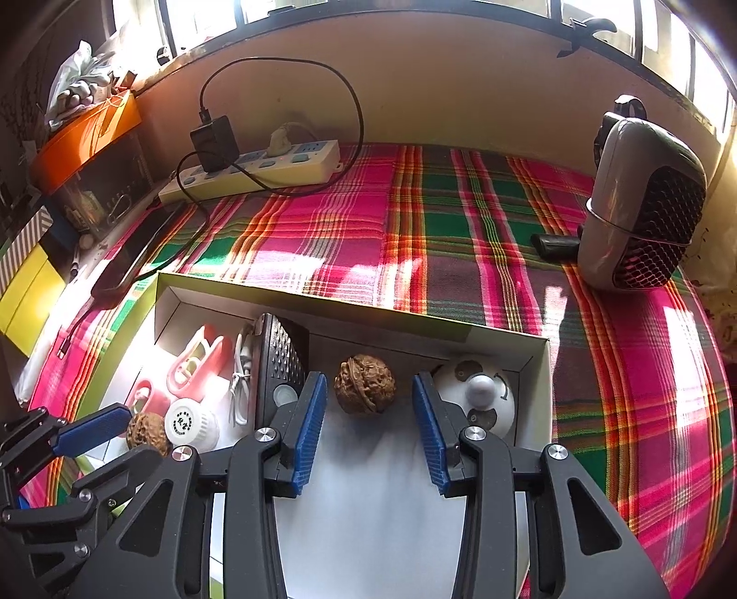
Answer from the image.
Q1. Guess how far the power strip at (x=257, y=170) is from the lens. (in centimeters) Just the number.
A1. 27.1

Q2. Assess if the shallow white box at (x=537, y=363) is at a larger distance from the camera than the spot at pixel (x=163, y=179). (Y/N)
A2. N

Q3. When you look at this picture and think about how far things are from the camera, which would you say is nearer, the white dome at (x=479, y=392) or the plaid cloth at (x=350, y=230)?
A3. white dome

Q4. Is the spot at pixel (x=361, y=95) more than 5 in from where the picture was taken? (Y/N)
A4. Y

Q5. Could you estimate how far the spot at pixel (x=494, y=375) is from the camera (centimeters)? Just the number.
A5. 11.4

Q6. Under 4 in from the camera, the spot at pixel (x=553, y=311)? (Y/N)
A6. N

